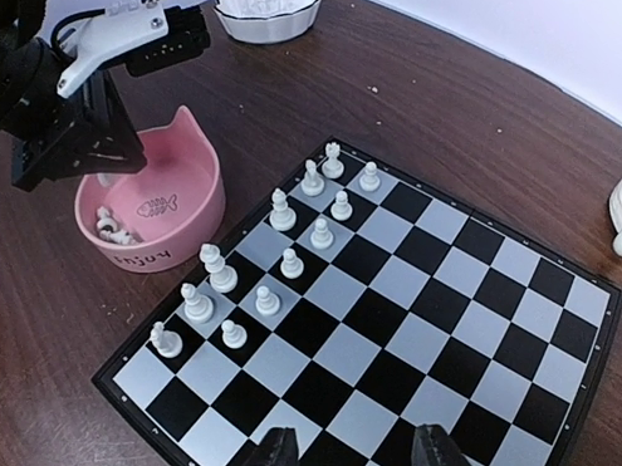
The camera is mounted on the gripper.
Q1. What's the z-distance of the spot at pixel column 324, row 128 from the camera, in m? Digits only.
A1. 0.403

Q2. Depth of the spot at pixel column 442, row 459 from the viewer, in m? Digits only.
A2. 0.074

Q3. How far does the camera sit from the spot at pixel column 146, row 199, in m? Digits only.
A3. 0.352

Q4. For the log: distance between the spot at pixel column 442, row 459 and the spot at pixel column 273, row 38, in m? Digits only.
A4. 0.511

Q5. What's the 3D distance the spot at pixel column 324, row 128 to the spot at pixel column 158, row 99, in m? Digits only.
A5. 0.200

